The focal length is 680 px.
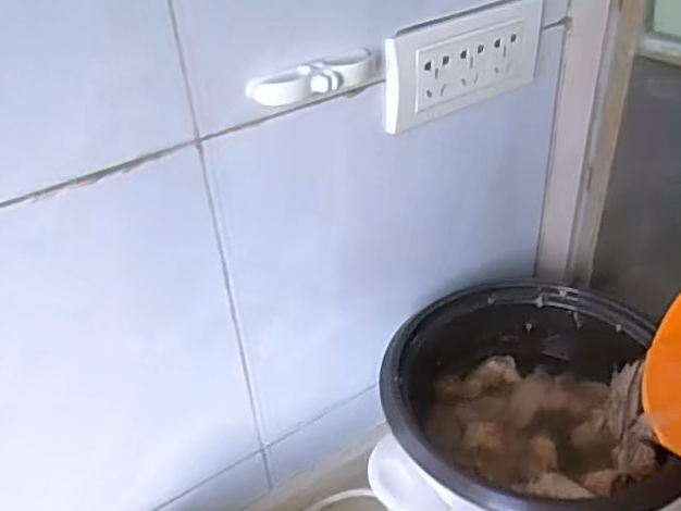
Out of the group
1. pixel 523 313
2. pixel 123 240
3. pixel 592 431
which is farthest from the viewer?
pixel 523 313

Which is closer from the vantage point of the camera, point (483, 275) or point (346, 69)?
point (346, 69)

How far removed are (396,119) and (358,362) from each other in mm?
241

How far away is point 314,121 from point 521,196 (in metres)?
0.262

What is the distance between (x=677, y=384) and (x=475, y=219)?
0.246 meters

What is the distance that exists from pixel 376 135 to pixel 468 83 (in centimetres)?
8.7

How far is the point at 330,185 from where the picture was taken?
50.6 centimetres

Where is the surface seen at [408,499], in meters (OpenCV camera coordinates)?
(0.049, 0.175, 0.485)

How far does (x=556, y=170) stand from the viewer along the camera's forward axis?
64.6 centimetres

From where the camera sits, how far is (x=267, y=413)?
23.20 inches

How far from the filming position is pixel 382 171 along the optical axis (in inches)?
20.67

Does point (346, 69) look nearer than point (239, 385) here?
Yes

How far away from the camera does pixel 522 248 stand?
0.687 meters

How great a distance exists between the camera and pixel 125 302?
0.454 meters

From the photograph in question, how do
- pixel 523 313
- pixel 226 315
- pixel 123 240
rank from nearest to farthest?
pixel 123 240 → pixel 226 315 → pixel 523 313

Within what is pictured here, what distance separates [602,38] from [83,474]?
53.4cm

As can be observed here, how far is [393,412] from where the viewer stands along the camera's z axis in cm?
51.1

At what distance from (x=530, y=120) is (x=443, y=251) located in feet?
0.460

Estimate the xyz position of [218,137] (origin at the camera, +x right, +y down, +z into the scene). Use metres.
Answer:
(-0.079, -0.076, 0.435)

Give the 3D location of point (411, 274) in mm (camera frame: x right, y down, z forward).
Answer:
(64, 17, 607)

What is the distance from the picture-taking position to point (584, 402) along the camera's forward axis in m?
0.594

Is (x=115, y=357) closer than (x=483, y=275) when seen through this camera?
Yes

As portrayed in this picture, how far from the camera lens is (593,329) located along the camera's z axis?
63.2cm
